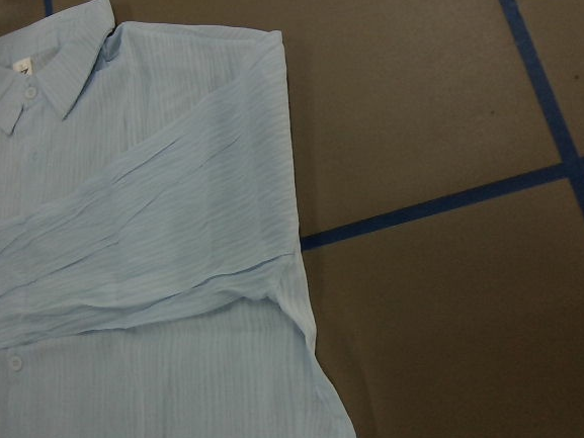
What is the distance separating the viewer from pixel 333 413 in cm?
30.4

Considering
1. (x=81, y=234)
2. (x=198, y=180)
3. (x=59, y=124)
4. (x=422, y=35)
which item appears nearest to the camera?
(x=422, y=35)

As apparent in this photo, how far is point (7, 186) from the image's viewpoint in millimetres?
448

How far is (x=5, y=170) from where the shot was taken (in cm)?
45.4

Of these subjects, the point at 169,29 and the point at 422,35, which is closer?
the point at 422,35

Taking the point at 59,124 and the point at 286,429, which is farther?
the point at 59,124

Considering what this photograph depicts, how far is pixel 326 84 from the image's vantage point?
36.3 cm

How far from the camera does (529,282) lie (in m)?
0.288

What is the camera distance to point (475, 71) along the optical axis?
0.328 m

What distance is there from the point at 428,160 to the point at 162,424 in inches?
10.63

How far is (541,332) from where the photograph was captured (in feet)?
0.921

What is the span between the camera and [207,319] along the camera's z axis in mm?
350

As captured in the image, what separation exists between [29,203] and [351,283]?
1.021 feet

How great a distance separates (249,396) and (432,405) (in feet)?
0.402

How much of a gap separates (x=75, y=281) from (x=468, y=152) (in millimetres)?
326

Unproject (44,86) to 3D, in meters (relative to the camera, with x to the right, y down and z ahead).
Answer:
(-0.245, -0.131, 0.459)

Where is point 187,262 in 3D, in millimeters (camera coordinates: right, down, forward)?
(-81, 34, 362)

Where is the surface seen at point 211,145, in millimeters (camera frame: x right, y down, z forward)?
(-66, -60, 381)

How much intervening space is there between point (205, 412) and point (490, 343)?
0.653 feet

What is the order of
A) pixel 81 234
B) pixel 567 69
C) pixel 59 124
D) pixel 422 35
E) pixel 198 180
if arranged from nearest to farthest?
pixel 567 69 < pixel 422 35 < pixel 198 180 < pixel 81 234 < pixel 59 124

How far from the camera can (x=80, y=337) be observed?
15.02 inches

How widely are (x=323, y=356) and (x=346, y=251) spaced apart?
0.241 ft
